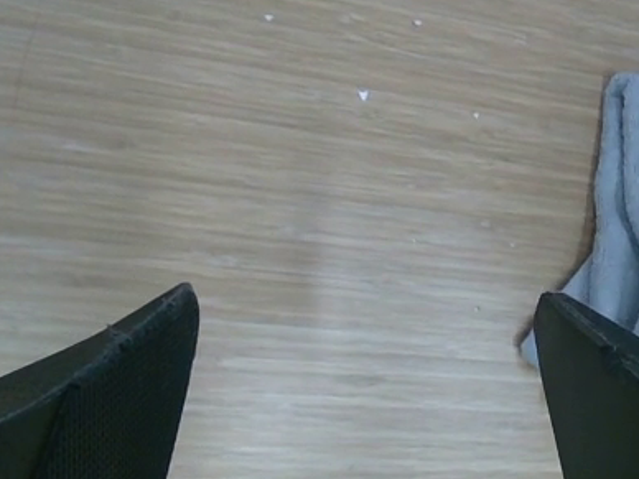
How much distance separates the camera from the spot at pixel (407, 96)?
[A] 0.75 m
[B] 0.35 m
[B] 0.35 m
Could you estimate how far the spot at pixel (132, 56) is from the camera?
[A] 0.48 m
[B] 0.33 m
[B] 0.33 m
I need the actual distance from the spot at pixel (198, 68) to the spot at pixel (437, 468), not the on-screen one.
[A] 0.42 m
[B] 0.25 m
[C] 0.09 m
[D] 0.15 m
[B] 0.25 m
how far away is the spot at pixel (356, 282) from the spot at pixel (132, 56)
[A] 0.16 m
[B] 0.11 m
[A] 0.16 m
